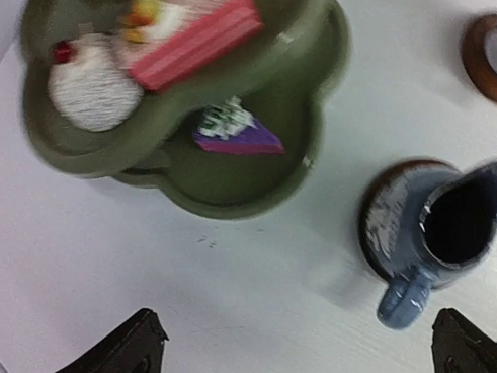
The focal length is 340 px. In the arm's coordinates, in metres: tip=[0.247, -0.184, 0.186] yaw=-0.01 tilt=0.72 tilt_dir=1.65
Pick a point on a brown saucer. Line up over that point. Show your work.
Brown saucer: pixel (496, 89)
Spot straight below the gripper: (317, 279)
Offset right in the image ≈ 0.171 m
Offset up in the image ≈ 0.160 m
Image right, in the arm's axes = (cos(yaw), sin(yaw)) = (cos(-0.01), sin(-0.01)) = (1.000, -0.010)
Image up, in the arm's axes = (-sin(yaw), cos(yaw)) = (0.010, 1.000)
Move = offset right · image right + offset up · image up = 0.171 · (1.000, -0.010) + 0.160 · (0.010, 1.000) = (0.173, 0.158) m
New position = tip + move = (0.247, -0.184) + (0.173, 0.158) = (0.420, -0.026) m
Distance to move = √(0.173² + 0.158²) = 0.234 m
Already lined up (within 0.02 m)? 0.234 ≥ 0.02, so no
